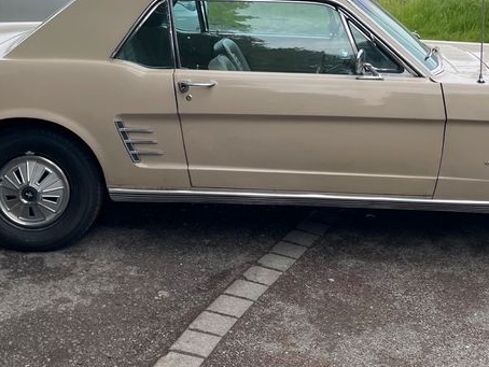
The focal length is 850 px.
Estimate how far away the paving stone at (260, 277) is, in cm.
446.5
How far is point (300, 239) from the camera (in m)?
4.988
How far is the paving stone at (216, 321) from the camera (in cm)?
394.3
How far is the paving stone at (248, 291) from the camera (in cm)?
429.3
